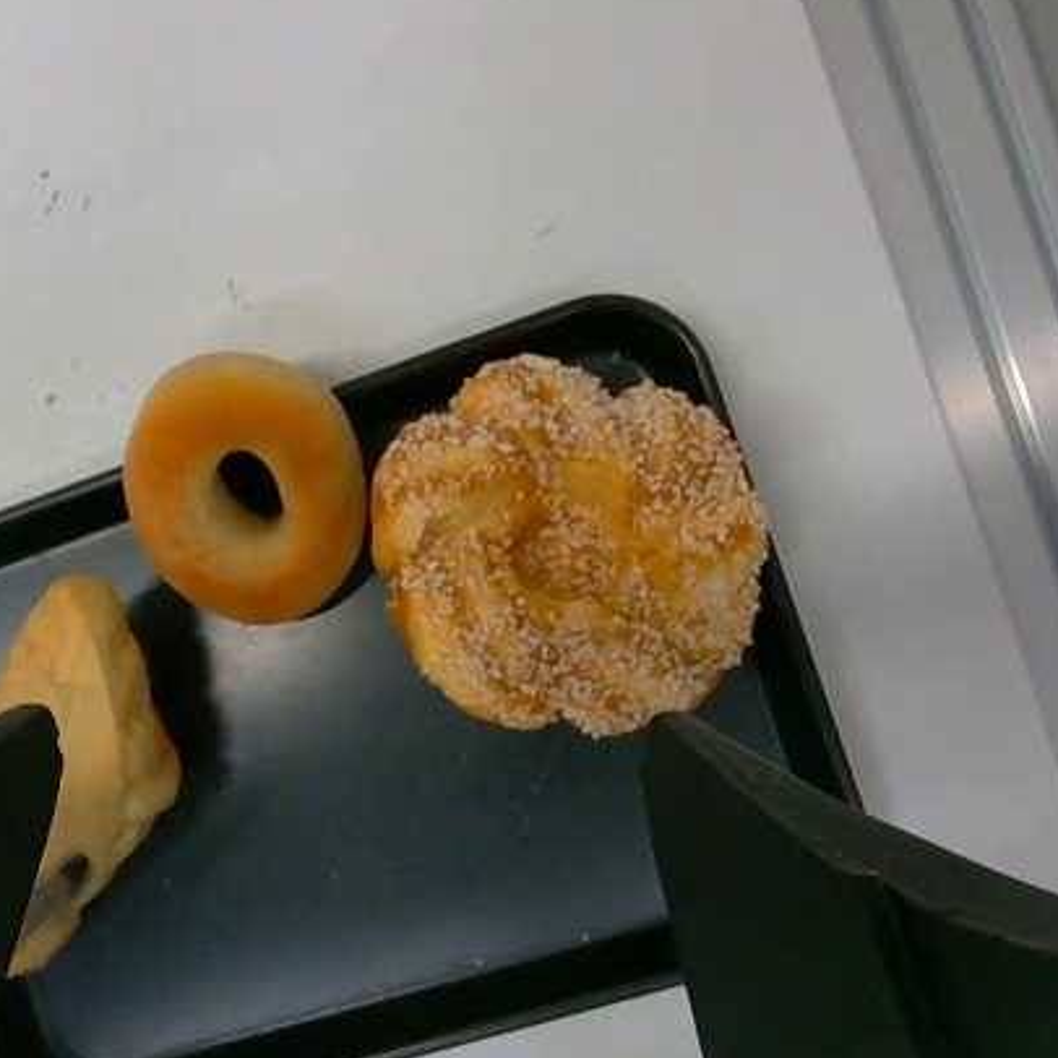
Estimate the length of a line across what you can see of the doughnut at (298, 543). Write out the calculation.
Physical span: about 9.3 cm
Edges: (246, 353), (246, 624)
Span in the image = 624 - 353 = 271 px
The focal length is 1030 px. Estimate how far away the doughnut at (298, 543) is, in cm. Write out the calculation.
Depth = focal length * physical span / span in the image = 1030 * 9.3 / 271 = 35.3 cm
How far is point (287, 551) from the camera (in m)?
0.351
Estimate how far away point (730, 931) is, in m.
0.109
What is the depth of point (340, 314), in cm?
39.2
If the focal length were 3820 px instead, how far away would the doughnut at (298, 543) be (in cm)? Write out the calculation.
Depth = focal length * physical span / span in the image = 3820 * 9.3 / 271 = 131.1 cm
